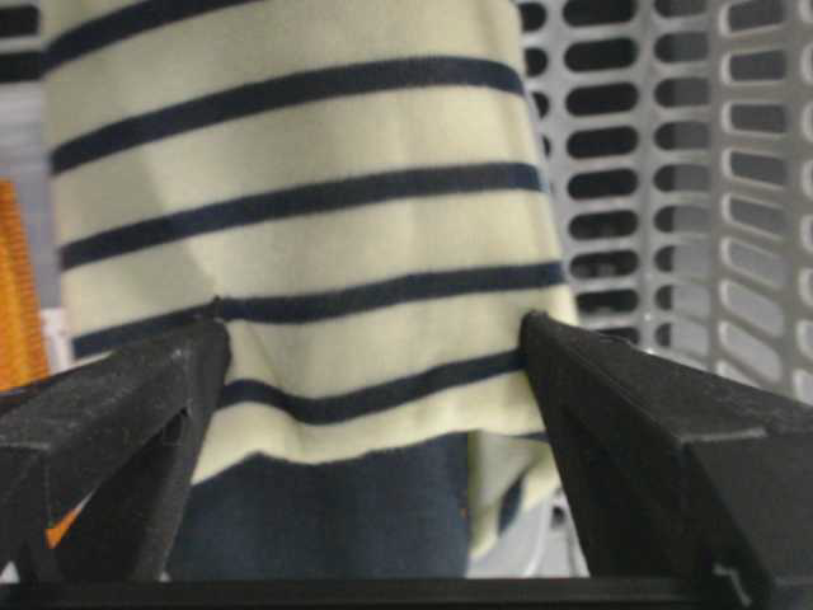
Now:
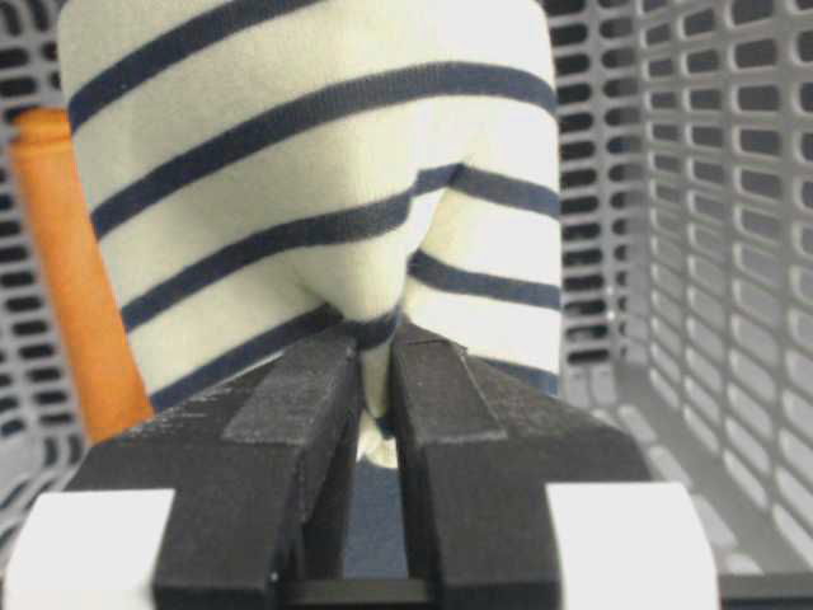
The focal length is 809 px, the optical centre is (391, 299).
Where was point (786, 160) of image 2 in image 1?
out of view
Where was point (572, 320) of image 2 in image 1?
hidden
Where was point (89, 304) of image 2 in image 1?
out of view
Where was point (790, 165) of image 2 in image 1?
out of view
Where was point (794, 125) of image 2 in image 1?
out of view
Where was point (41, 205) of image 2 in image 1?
out of view
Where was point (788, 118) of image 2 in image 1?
out of view
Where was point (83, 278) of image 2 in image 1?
out of view
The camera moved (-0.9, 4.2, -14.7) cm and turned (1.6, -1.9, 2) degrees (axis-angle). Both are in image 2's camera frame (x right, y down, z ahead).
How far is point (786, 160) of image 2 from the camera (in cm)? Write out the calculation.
In image 1: out of view, so can't triangulate
Depth by eye ≈ 27.4 cm
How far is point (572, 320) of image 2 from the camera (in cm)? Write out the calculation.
In image 1: hidden, so can't triangulate
Depth by eye ≈ 43.7 cm
